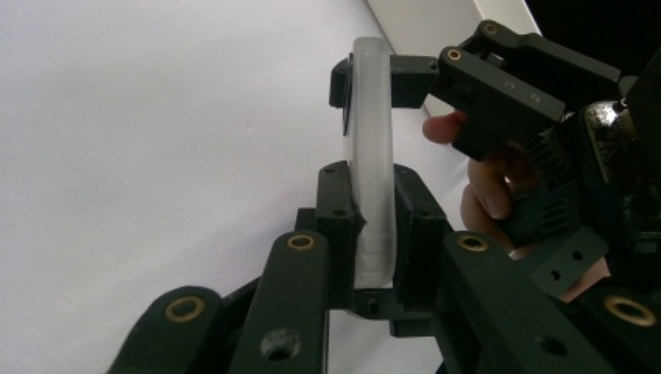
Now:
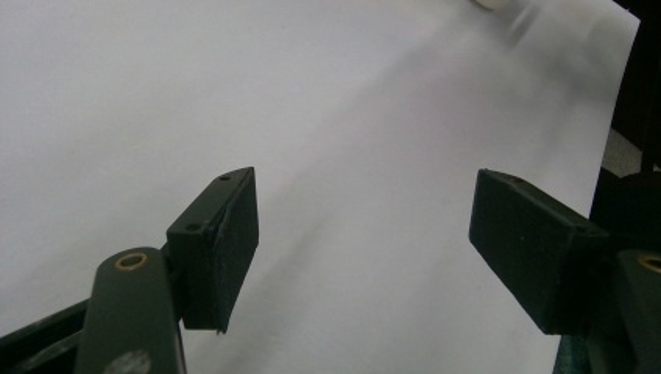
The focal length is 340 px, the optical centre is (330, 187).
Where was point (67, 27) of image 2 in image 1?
[17, 75]
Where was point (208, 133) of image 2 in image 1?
[132, 235]
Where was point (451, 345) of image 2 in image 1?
out of view
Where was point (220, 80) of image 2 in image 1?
[165, 175]
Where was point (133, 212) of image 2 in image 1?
[25, 314]
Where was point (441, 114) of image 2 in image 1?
hidden
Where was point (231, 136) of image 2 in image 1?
[155, 242]
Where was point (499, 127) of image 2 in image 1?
hidden
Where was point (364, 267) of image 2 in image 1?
out of view
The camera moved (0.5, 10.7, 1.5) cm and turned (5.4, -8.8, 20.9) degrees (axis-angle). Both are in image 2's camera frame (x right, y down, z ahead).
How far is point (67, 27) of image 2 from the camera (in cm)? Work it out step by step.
Same point in image 1: (17, 75)
Lens distortion: small
Corrected for the turn = (17, 75) rotated by (-5.4, 8.8, -20.9) degrees = (93, 214)
Parallax in y = 214 - 27 = 187 px
Pixels from centre = 214 - 187 = 27 px
Depth = (focal length × move down - pixels from centre × move ahead) / parallax = (340 × 10.7 - 27 × 1.5) / 187 = (3638 - 40.5) / 187 = 3597.5 / 187 = 19.2 cm
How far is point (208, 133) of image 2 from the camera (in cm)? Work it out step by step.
Same point in image 1: (132, 235)
Lens distortion: small
Corrected for the turn = (132, 235) rotated by (-5.4, 8.8, -20.9) degrees = (225, 319)
Parallax in y = 319 - 133 = 186 px
Pixels from centre = 319 - 187 = 132 px
Depth = (focal length × move down - pixels from centre × move ahead) / parallax = (340 × 10.7 - 132 × 1.5) / 186 = (3638 - 198) / 186 = 3440 / 186 = 18.5 cm
